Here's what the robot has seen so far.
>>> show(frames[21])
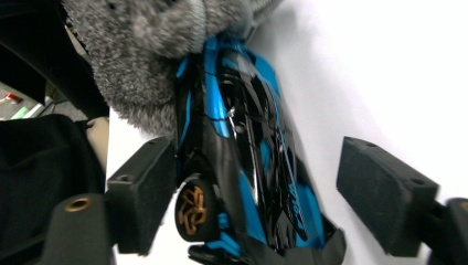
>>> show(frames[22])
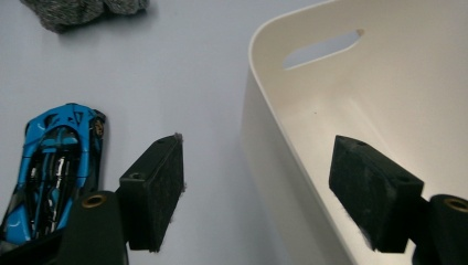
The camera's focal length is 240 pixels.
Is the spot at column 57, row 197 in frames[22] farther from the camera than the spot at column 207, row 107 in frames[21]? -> Yes.
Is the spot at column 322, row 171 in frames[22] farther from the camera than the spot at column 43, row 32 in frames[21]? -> No.
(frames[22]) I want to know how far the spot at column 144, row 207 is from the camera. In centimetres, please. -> 6.8 centimetres.
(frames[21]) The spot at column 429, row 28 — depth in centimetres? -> 16.1 centimetres.
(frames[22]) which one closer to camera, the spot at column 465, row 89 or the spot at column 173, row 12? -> The spot at column 465, row 89.
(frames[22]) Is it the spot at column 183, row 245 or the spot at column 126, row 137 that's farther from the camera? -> The spot at column 126, row 137.
